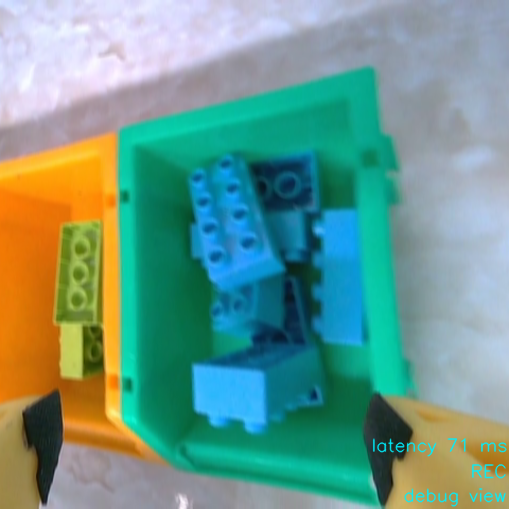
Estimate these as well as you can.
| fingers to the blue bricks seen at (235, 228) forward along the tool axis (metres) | 0.11 |
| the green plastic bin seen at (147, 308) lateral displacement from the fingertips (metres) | left by 0.03 |
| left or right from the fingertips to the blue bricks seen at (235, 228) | right |
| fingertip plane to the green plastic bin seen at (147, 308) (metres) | 0.10 |
